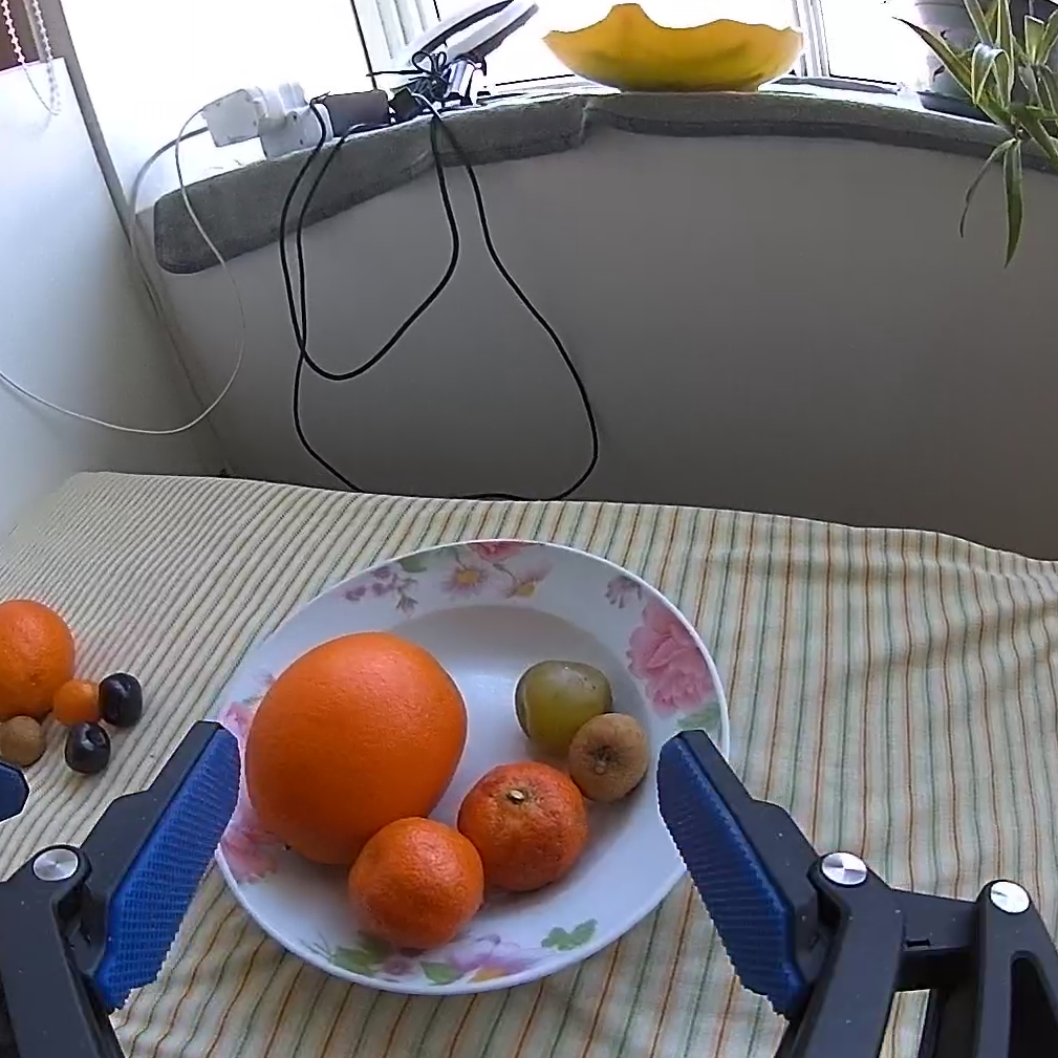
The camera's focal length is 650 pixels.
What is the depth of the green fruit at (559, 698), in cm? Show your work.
Physical size: about 3.1 cm
Edge pixels: (526, 733), (591, 666)
Apparent size = sqrt((591 - 526)^2 + (733 - 666)^2) = 93 px
Distance = focal length * physical size / apparent size = 650 * 3.1 / 93 = 21.7 cm
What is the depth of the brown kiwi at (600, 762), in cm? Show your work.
Physical size: about 2.6 cm
Edge pixels: (576, 782), (643, 729)
Apparent size = sqrt((643 - 576)^2 + (782 - 729)^2) = 85 px
Distance = focal length * physical size / apparent size = 650 * 2.6 / 85 = 19.9 cm
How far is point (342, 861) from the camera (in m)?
0.180
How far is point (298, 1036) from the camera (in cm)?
15.9
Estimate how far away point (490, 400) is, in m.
0.519
